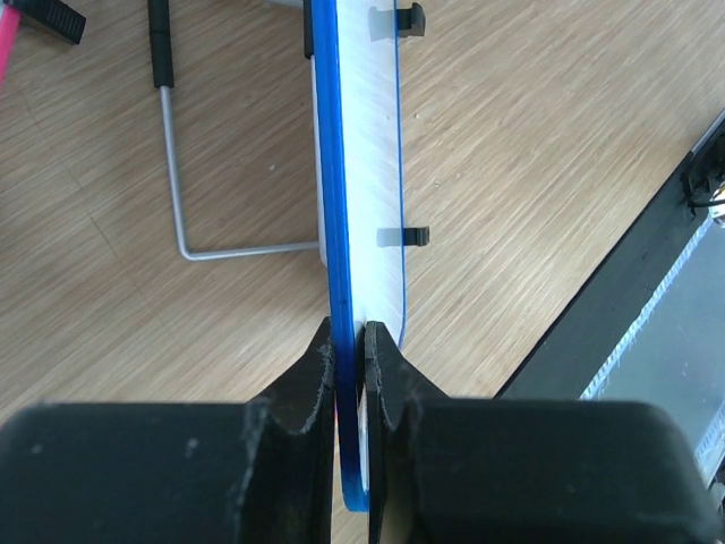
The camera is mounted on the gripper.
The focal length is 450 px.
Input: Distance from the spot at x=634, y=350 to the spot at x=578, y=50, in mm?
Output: 375 mm
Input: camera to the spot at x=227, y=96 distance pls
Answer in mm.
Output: 264 mm
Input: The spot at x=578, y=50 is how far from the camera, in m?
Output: 0.435 m
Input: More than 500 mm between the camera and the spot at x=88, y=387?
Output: nope
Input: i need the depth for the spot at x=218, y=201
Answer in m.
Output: 0.269 m
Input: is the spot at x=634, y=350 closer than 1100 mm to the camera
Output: yep
